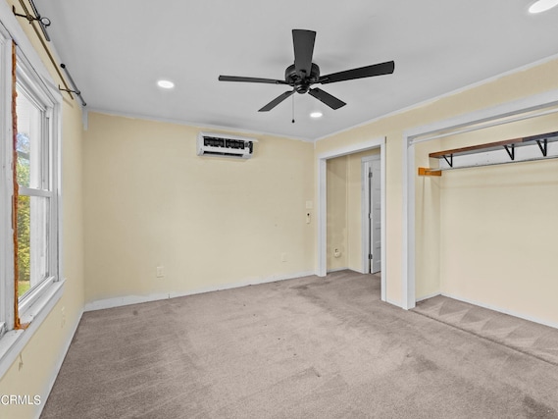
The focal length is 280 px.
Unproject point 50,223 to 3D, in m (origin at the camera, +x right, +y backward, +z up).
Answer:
(-1.80, -2.10, -0.11)

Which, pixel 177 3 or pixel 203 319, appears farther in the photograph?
pixel 203 319

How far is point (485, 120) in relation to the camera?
2.67 meters

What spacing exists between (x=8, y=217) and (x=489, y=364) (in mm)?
3337

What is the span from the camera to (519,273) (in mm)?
3231

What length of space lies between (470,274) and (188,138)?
162 inches

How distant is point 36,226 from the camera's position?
1.99 m

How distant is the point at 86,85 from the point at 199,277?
2.62m

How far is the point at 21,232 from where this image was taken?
171cm

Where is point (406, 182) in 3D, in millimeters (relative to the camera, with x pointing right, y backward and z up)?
(1499, -3344, 325)

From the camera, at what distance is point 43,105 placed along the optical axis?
78.7 inches

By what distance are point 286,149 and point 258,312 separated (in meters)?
2.62

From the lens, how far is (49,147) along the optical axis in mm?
2085

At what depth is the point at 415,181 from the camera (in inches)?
139

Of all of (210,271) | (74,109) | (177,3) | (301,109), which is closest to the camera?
(177,3)

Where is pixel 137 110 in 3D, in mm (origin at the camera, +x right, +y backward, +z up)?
(-1723, -3293, 1206)

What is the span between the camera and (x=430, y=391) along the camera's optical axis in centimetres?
193

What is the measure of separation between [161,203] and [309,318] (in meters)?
2.36

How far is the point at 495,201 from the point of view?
3.41 m

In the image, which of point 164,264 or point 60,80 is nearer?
point 60,80

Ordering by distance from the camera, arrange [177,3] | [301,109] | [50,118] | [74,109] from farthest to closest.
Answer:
[301,109], [74,109], [50,118], [177,3]

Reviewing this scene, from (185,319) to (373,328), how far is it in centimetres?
200

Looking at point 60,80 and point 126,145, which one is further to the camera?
point 126,145
